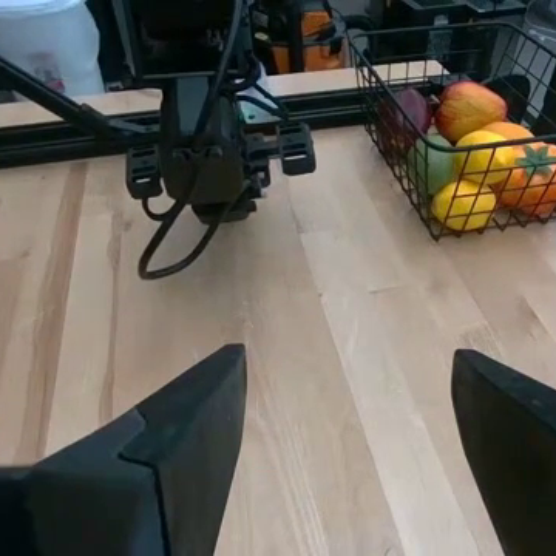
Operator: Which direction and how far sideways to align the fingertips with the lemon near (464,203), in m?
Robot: Right by 0.148m.
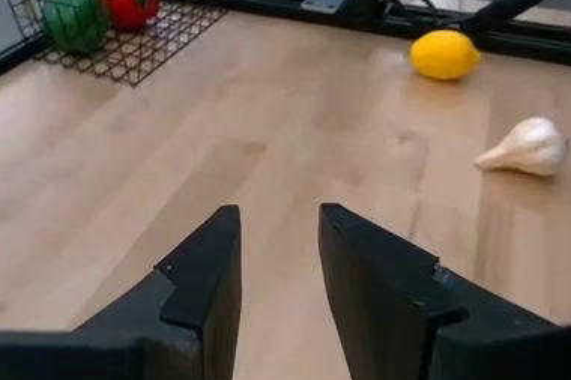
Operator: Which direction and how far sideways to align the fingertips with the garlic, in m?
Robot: Right by 0.238m.
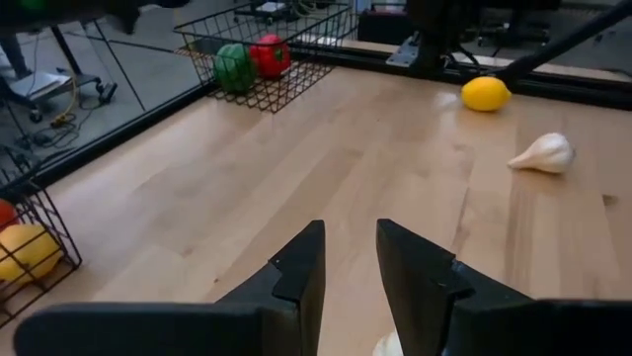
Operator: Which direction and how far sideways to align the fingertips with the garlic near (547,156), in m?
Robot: Right by 0.266m.
